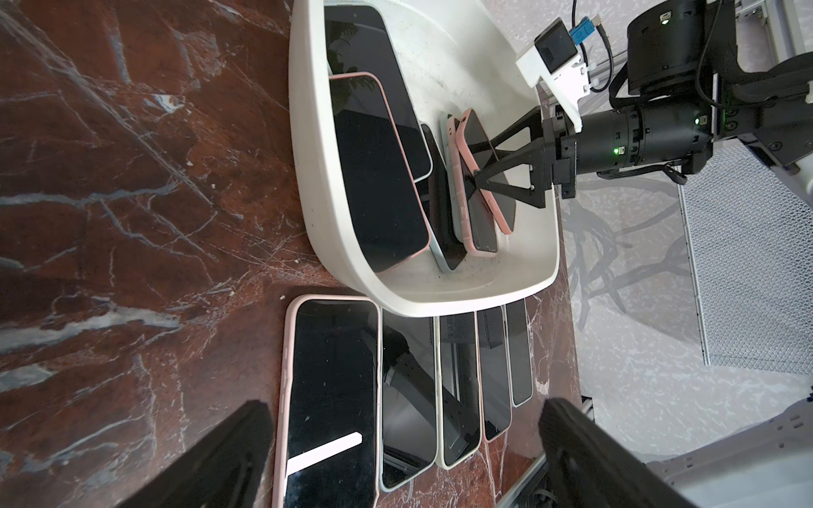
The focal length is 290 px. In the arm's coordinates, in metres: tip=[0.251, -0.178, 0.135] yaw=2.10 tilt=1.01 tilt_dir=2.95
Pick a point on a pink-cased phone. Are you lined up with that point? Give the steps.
Pink-cased phone: pixel (286, 376)
Spot straight below the gripper: (262, 371)
Error right in the image ~ 0.012 m
Error up in the image ~ -0.003 m
Image right, in the arm's axes = (cos(yaw), sin(yaw)) = (cos(2.10), sin(2.10)) = (-0.505, 0.863)
Image up, in the arm's axes = (-sin(yaw), cos(yaw)) = (-0.863, -0.505)
Move = error right * image right + error up * image up = 0.012 * (-0.505, 0.863) + (-0.003) * (-0.863, -0.505) = (-0.003, 0.012) m
Target = tip + move = (0.251, -0.178) + (-0.003, 0.012) = (0.248, -0.166) m
Length of the move = sqrt((-0.003)**2 + 0.012**2) = 0.012 m
Lined up (within 0.02 m)? 0.012 < 0.02, so yes
